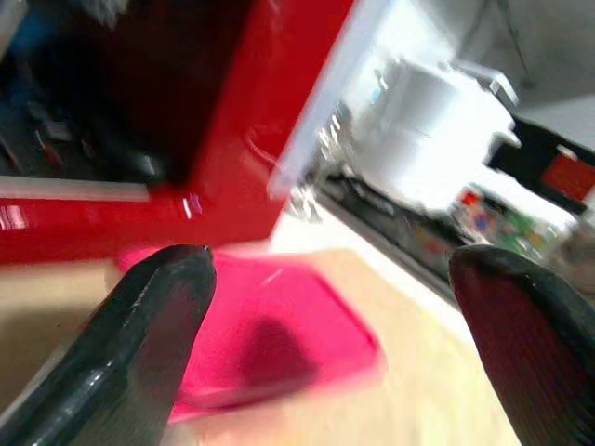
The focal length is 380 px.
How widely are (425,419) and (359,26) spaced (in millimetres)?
262

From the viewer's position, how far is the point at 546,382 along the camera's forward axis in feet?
0.212

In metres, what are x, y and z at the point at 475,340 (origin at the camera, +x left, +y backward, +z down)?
(-0.042, -0.090, 0.027)

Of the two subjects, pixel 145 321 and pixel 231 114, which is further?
pixel 231 114

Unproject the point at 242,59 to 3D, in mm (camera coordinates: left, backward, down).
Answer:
(35, -217, -98)

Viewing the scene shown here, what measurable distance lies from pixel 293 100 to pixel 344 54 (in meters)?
0.051

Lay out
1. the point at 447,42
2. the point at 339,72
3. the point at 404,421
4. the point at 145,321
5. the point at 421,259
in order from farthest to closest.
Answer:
the point at 447,42 → the point at 421,259 → the point at 339,72 → the point at 404,421 → the point at 145,321

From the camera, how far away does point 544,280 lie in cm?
6.9

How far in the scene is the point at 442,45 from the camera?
2.769ft

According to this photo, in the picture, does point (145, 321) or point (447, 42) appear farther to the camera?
point (447, 42)

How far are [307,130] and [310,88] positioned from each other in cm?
3.5

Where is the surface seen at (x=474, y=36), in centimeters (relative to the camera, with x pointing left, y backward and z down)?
(-42.4, -91.0, -46.8)

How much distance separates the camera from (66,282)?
0.654 ft

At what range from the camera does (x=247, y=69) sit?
219 millimetres

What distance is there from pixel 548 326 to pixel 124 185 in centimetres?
24.0

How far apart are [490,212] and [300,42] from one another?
2.391 ft

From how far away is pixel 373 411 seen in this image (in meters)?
0.216

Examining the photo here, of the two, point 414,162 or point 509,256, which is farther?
point 414,162

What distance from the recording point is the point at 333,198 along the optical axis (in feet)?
1.796

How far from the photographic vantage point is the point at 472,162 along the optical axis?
1.729 ft

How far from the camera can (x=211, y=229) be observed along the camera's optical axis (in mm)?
272

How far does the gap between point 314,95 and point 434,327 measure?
0.775 feet

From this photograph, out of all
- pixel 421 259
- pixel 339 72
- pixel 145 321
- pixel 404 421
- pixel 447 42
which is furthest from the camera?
pixel 447 42
